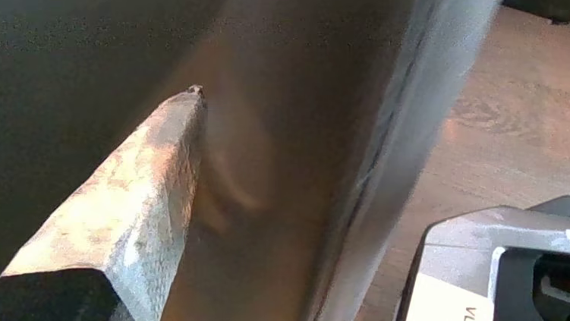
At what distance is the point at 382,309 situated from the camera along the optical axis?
826 mm

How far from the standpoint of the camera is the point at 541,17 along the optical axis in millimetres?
1641

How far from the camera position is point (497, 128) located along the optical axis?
1183 mm

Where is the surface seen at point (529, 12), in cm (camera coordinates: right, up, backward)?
(88.6, 53.7, -165.6)

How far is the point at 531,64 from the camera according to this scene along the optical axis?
4.640ft

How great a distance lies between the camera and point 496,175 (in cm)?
106.8

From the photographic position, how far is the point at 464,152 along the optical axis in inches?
43.64

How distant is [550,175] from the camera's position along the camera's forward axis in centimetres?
108.7

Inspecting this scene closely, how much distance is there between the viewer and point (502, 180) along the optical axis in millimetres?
1063

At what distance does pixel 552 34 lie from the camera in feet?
5.120

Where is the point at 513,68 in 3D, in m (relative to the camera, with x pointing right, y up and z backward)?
(0.681, 0.273, -1.378)
